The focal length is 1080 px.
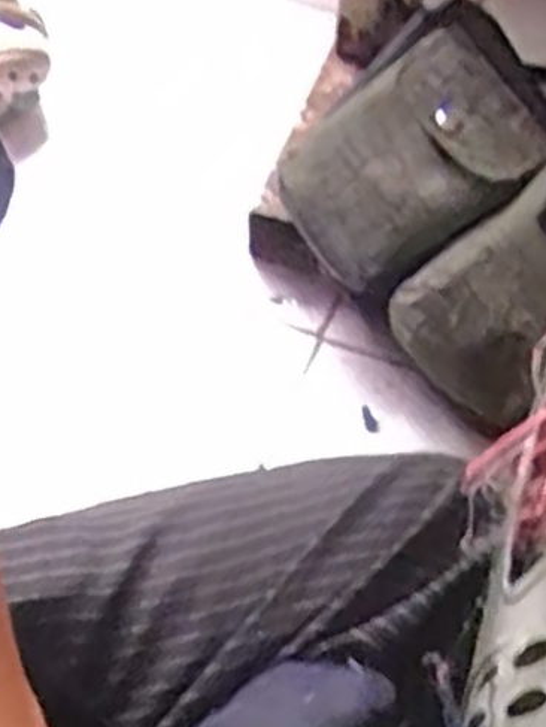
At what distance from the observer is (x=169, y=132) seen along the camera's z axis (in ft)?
3.90

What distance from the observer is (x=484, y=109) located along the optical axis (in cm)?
68.8

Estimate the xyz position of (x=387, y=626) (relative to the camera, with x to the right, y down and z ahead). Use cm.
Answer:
(5.4, 12.4, 50.6)

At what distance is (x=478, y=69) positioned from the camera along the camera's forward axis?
0.71 m

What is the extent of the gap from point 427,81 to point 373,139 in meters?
0.05

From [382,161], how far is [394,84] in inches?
1.94

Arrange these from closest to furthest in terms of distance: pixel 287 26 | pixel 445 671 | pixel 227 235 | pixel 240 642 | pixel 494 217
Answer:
pixel 445 671 → pixel 240 642 → pixel 494 217 → pixel 287 26 → pixel 227 235

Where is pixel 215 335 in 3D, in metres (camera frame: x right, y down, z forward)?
(-0.063, -0.031, 1.200)

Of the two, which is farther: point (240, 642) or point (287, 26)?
point (287, 26)

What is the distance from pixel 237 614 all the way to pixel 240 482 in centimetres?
7.5

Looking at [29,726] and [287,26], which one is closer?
[29,726]

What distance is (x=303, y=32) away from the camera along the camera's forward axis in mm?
1061

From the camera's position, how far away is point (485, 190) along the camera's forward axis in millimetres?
686

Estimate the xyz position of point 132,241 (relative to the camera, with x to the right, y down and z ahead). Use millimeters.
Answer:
(-160, -138, 1244)

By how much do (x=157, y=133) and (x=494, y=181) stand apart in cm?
59.6

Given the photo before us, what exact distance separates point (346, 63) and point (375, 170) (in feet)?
0.60

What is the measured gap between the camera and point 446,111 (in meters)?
0.70

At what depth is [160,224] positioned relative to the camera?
1224 mm

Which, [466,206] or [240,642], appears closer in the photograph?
[240,642]

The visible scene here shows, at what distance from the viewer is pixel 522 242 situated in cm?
66.9

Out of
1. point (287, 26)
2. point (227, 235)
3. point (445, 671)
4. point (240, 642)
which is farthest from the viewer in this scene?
point (227, 235)

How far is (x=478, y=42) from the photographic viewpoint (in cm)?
71.9

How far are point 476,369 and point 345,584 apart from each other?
207 mm
